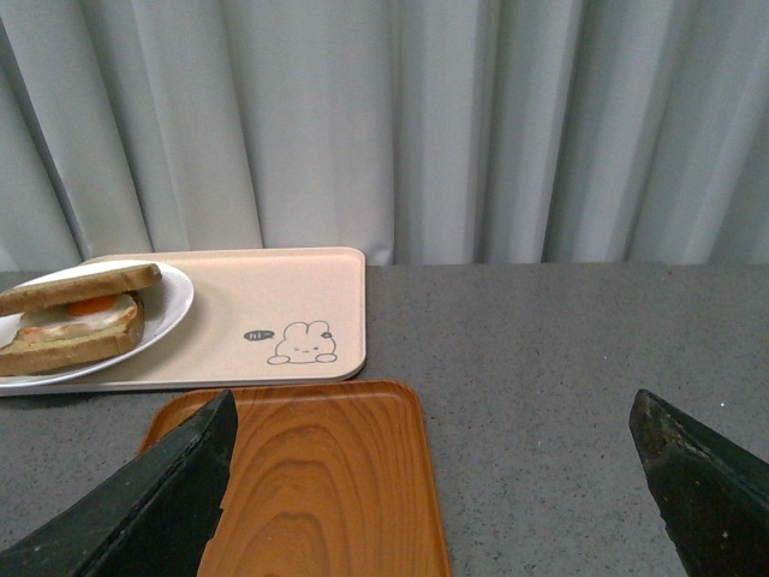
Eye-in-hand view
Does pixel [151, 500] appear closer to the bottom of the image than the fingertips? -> Yes.
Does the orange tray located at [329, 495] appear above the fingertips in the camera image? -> No.
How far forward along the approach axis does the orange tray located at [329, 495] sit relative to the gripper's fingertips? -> The orange tray located at [329, 495] is 0.147 m ahead.
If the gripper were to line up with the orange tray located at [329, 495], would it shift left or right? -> That's left.
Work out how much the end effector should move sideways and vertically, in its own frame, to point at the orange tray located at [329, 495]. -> In the gripper's own frame, pointing the fingers straight at the orange tray located at [329, 495] calls for a shift of 0.048 m to the left and 0.226 m down.
